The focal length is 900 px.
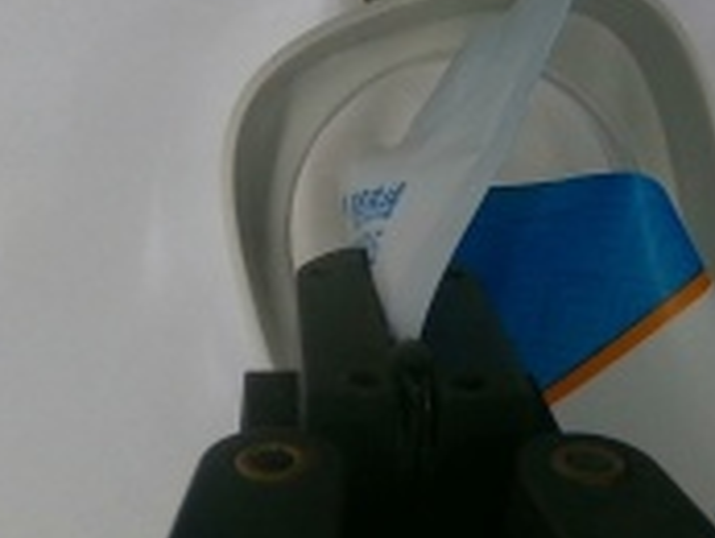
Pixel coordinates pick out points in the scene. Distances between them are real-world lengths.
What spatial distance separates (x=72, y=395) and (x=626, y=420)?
16.7 centimetres

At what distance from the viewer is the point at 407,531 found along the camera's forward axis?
0.086 metres

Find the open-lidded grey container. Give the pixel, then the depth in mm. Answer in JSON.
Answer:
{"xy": [270, 204], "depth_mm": 135}

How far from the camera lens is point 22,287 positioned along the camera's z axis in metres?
0.236

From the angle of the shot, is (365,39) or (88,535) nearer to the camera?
(365,39)

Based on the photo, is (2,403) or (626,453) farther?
(2,403)

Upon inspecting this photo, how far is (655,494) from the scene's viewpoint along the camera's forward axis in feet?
0.244

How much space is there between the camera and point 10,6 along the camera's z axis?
23.2 centimetres

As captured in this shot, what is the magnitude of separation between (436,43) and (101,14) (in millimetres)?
129

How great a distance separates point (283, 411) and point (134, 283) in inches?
5.89

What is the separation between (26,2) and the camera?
232 millimetres

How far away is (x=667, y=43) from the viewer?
13.7cm

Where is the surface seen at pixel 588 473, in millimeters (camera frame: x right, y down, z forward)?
(20, 18, 77)

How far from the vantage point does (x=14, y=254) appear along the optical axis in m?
0.235

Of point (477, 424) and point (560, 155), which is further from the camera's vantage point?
point (560, 155)

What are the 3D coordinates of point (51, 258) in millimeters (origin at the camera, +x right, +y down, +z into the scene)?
(-81, -2, 236)

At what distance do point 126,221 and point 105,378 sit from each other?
4.3cm

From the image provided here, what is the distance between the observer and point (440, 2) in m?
0.123
